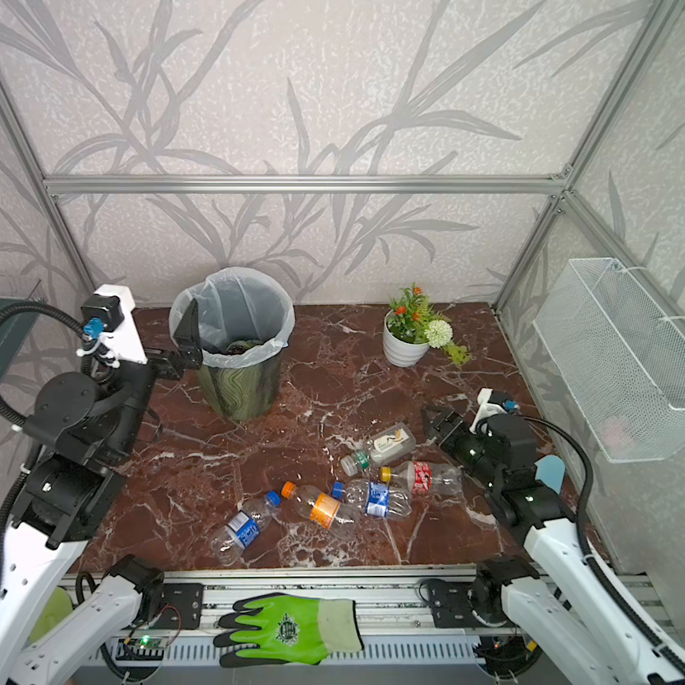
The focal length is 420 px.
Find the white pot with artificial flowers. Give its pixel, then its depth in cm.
(412, 325), 99.5 cm
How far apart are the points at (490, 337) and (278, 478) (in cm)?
70.6
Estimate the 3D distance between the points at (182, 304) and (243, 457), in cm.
36.2
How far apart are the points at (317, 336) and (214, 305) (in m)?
0.34
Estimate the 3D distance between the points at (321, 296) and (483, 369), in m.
0.48
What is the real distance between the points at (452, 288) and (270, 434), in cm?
69.8
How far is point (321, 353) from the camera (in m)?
1.13
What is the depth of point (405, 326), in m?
1.00
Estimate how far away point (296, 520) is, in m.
0.85
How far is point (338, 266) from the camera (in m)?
1.18
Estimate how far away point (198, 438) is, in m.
0.97
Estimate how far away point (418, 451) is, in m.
0.95
